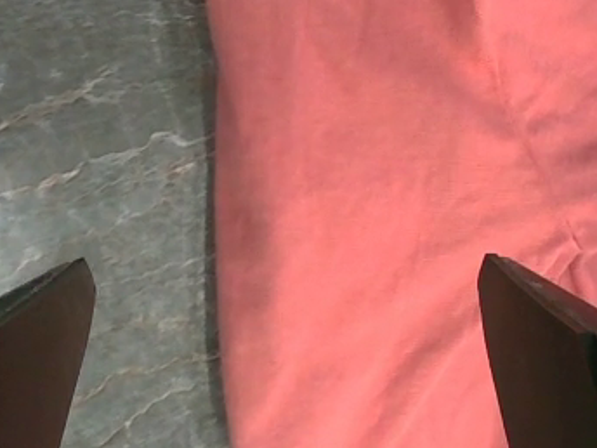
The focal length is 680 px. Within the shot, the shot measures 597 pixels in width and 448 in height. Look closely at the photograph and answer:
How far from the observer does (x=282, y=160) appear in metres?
0.226

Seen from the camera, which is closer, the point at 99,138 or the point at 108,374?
the point at 99,138

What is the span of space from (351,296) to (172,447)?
0.087 m

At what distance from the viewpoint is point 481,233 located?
0.855 ft

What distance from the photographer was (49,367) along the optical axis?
0.124 meters

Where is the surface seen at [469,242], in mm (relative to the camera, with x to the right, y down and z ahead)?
(66, 7, 264)

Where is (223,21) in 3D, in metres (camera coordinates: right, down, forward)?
(-0.023, -0.060, 0.200)

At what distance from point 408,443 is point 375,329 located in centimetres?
6.2

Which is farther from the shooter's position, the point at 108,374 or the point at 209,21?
the point at 108,374

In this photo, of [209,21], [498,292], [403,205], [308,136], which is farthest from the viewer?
[403,205]

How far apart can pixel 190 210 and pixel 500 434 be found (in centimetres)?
18.2

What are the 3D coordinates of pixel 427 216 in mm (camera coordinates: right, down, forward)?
(48, -3, 255)

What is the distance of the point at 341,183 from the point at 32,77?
105 millimetres

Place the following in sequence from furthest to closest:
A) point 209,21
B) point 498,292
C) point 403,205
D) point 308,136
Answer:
1. point 403,205
2. point 308,136
3. point 209,21
4. point 498,292

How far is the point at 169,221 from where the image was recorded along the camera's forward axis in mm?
223

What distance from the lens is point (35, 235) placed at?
0.209 meters

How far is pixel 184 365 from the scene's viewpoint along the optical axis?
0.245m

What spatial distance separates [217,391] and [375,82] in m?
0.126

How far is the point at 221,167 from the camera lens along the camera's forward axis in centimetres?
22.0

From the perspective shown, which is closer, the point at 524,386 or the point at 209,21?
the point at 524,386

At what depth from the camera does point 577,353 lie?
0.326 feet

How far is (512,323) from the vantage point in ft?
0.420

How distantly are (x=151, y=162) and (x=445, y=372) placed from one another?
0.491ft
